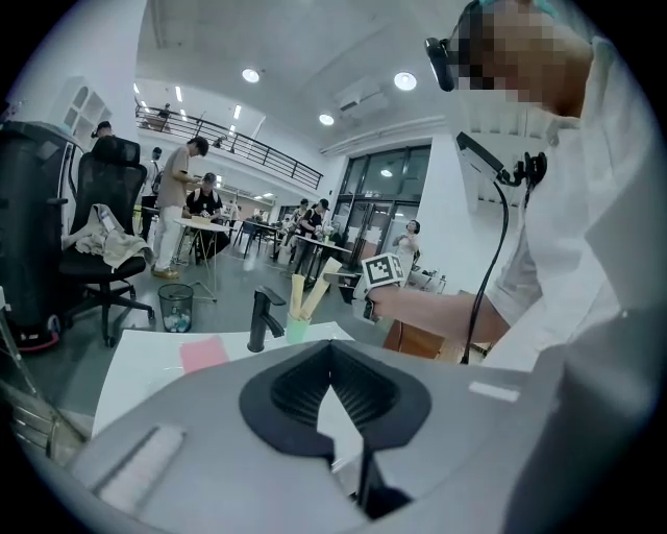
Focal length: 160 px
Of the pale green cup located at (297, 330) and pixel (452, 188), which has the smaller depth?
pale green cup located at (297, 330)
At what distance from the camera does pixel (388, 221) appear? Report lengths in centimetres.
439.1
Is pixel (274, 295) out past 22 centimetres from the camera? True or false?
True.
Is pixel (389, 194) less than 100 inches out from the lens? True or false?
False.
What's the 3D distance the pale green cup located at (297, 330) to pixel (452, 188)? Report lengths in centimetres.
423.8
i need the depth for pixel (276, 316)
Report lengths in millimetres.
1433
